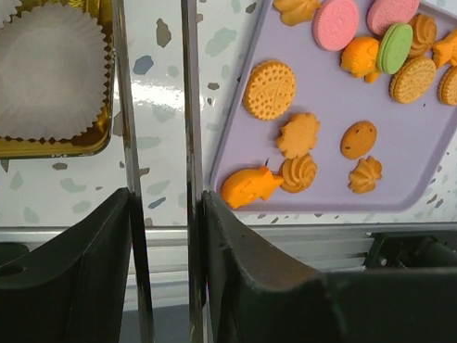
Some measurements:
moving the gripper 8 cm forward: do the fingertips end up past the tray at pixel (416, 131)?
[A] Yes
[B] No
B

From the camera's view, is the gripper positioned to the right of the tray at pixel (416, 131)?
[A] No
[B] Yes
A

